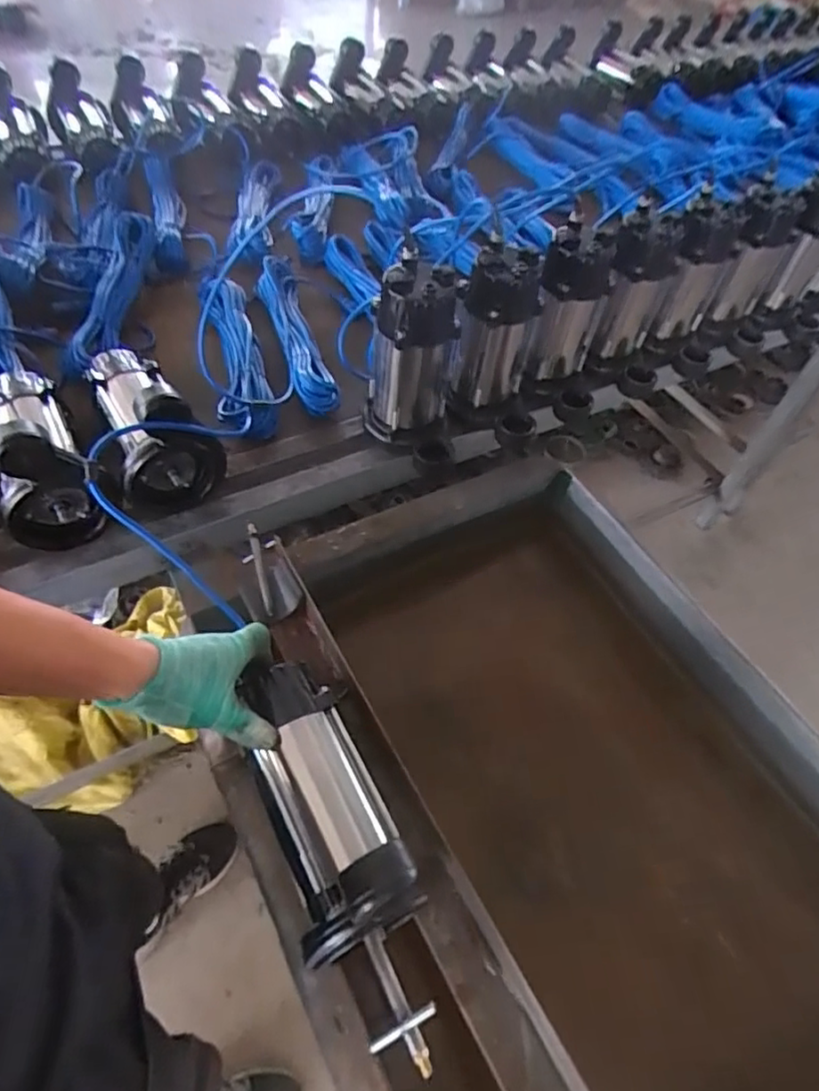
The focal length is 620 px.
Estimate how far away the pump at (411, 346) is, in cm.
79.4
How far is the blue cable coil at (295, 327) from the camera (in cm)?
96.7
